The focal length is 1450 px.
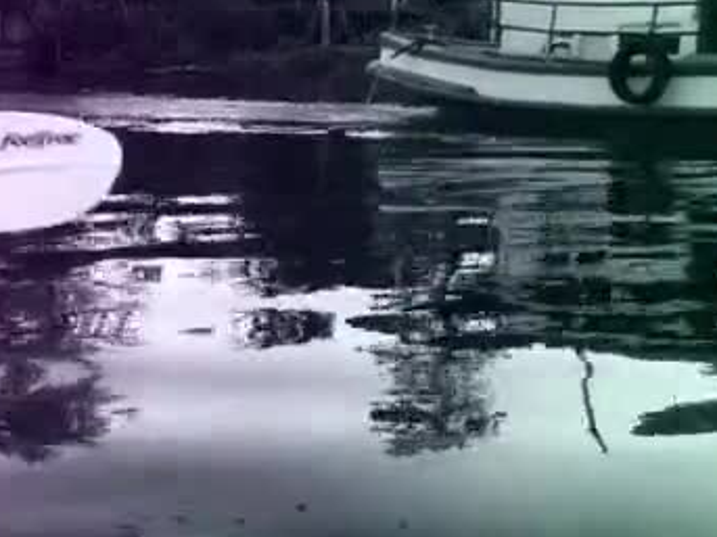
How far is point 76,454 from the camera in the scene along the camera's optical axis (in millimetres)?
3862

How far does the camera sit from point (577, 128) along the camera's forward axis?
1544 cm

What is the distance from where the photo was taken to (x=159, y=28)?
38.9 m

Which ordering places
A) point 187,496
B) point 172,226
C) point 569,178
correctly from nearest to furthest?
1. point 187,496
2. point 172,226
3. point 569,178

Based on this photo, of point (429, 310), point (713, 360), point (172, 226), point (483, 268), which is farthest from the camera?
point (172, 226)

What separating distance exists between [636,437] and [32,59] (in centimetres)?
3585

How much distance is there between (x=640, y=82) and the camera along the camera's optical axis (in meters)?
14.8

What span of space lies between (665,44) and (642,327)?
10468 millimetres

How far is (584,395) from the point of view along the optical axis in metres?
4.63

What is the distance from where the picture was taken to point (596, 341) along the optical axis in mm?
5458

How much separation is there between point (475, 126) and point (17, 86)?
41.9ft

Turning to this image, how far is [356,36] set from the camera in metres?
41.0

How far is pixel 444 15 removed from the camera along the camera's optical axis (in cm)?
2926

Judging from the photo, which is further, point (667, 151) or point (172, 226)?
point (667, 151)

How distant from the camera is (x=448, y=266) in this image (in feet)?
23.9

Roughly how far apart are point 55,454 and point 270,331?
5.84 ft

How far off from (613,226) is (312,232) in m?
1.85

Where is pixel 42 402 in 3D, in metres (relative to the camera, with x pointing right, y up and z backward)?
(-0.97, -0.41, -4.42)

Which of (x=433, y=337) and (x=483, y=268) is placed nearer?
(x=433, y=337)

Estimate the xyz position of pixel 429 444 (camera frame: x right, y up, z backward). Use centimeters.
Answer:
(20, -49, -407)

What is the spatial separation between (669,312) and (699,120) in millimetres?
8595

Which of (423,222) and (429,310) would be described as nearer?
(429,310)

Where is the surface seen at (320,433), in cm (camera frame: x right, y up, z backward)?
(-11, -47, -412)
